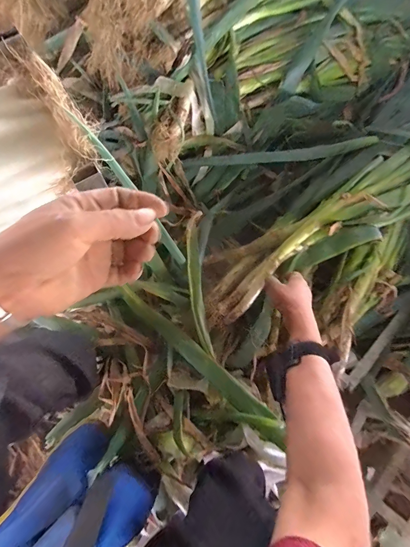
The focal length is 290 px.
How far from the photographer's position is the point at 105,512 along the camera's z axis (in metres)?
0.364

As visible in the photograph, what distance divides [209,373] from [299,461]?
0.987ft

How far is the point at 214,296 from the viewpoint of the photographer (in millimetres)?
606

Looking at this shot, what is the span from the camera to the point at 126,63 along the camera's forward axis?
2.199 ft

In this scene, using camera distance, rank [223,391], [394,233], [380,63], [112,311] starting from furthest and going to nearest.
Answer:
[380,63]
[394,233]
[112,311]
[223,391]

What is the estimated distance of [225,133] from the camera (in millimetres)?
736

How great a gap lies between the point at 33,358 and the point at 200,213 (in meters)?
0.419

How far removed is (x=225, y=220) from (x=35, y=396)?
52.6 cm

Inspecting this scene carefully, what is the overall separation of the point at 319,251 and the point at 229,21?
0.592 m

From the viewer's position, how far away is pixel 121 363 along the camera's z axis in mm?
594

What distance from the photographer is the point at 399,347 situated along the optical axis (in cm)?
69.6

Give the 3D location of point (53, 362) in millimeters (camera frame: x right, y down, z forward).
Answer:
(-214, 127, 405)

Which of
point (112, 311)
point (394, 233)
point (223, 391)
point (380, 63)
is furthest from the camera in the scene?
point (380, 63)

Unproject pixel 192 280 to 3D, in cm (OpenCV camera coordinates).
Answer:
(-2.5, 1.4, 59.4)

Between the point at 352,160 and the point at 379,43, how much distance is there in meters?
0.369

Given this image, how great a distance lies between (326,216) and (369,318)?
29.3 cm

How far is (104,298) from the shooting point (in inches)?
23.17

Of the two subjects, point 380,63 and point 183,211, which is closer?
point 183,211

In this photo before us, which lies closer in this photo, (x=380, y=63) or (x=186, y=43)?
(x=186, y=43)

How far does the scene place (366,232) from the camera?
59.8 centimetres

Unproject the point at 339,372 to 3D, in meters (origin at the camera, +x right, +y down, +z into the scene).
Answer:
(0.261, 0.191, 0.554)

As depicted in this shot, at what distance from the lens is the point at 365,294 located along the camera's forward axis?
62.7 cm

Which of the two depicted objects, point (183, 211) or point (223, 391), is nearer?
point (223, 391)
